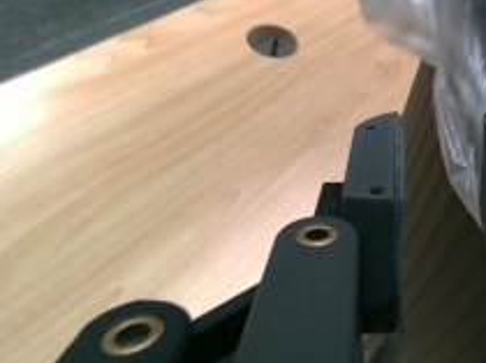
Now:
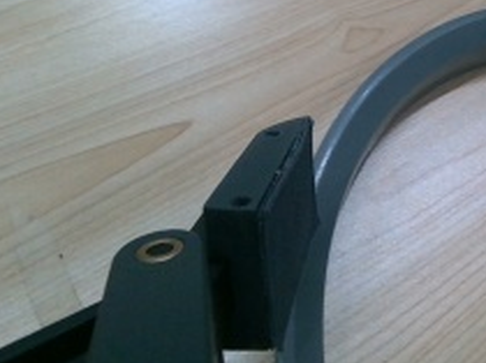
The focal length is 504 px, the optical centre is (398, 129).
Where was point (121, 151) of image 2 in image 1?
out of view
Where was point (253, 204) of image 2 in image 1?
on the gripper
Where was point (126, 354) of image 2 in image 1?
on the gripper
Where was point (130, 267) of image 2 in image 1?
on the gripper
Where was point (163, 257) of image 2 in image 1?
on the gripper
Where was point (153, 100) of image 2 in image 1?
out of view
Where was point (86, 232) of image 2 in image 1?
out of view
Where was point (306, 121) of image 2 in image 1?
on the gripper
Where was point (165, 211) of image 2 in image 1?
out of view
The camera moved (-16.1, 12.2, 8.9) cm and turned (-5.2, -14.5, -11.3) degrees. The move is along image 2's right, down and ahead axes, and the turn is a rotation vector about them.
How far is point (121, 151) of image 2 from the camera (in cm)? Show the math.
Same point in image 1: out of view, so can't triangulate
Depth by eye ~ 15.5 cm
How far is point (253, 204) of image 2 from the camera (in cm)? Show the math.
Same point in image 1: it moves with the camera, so can't triangulate
Depth by eye ~ 7.2 cm
